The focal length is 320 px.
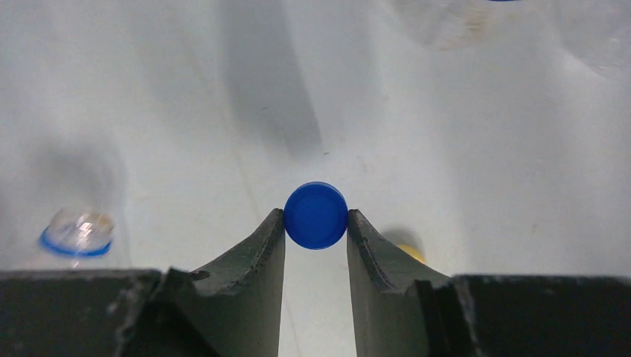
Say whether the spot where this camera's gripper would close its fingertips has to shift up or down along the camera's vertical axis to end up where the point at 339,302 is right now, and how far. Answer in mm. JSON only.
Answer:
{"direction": "down", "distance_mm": 57}

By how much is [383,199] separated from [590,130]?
11.8 centimetres

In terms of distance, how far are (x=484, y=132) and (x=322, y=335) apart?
15.3cm

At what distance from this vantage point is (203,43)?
17.7 cm

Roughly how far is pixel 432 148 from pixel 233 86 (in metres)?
0.12

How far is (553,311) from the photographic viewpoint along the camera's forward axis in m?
0.03

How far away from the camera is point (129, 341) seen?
1.45 inches

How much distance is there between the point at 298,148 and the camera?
0.18m

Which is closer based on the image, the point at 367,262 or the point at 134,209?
the point at 367,262

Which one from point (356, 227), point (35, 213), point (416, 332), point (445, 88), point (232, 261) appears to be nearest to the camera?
point (416, 332)

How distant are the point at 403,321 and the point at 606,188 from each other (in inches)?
7.61

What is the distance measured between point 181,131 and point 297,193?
0.290 feet

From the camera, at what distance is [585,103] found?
17.1 cm

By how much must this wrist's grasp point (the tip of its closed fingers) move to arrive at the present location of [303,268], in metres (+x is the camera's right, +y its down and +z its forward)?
(-0.008, 0.036, 0.043)

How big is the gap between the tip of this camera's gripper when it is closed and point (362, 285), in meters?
0.05

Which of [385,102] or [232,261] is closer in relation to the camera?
[232,261]

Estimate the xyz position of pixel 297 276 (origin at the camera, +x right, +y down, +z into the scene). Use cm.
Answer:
(-1.3, 5.9, 19.3)

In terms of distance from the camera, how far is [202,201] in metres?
0.19

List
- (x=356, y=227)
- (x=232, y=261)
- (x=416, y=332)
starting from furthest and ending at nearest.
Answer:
(x=356, y=227) → (x=232, y=261) → (x=416, y=332)

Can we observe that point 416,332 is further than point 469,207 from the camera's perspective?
No

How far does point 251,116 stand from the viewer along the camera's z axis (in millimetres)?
181

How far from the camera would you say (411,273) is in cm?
7.8

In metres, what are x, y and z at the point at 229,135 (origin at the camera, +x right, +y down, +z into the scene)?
(-0.051, -0.025, 0.183)

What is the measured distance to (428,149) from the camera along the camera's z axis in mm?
179

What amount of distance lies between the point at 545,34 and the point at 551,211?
96 mm

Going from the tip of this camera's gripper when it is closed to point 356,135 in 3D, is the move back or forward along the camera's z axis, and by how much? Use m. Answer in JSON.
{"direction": "forward", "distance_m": 0.030}

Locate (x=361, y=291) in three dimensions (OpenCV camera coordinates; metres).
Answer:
(0.014, 0.037, 0.107)
